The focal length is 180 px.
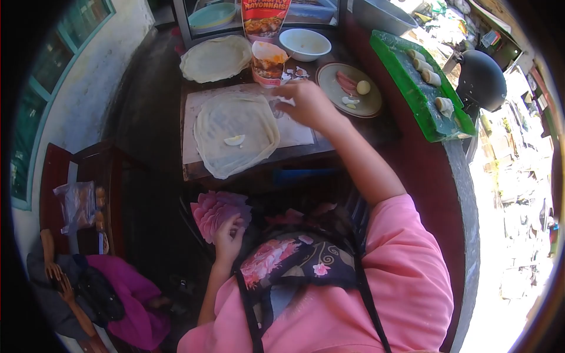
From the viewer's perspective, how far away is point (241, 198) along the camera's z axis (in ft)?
2.014

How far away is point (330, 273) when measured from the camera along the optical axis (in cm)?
22.2

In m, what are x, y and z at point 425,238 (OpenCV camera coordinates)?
(0.198, 0.084, 0.195)

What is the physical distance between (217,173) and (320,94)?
0.247 metres

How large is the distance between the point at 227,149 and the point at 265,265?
0.796ft

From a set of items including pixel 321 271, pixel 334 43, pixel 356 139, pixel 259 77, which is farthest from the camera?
pixel 334 43

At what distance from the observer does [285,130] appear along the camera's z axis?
0.399 m

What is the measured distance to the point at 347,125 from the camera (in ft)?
0.932

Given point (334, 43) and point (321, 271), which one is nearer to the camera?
point (321, 271)

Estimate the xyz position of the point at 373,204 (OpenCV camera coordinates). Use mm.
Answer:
(173, 49, 338)

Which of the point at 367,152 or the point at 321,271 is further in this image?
the point at 367,152

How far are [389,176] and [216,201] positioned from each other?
46.8 centimetres

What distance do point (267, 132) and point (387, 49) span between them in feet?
1.219

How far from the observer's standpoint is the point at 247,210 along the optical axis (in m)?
0.592

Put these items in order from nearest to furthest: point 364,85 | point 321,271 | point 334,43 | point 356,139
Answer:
point 321,271 → point 356,139 → point 364,85 → point 334,43

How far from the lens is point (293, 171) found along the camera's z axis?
63.7 centimetres

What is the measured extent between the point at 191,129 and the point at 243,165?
156 mm

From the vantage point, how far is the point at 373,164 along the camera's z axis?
0.296 meters

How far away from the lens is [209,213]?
0.484 meters

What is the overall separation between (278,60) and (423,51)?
0.501 m

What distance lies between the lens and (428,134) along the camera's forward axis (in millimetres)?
286

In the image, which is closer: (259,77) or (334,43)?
(259,77)

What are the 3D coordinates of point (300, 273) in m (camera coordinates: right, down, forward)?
(0.018, 0.130, 0.229)
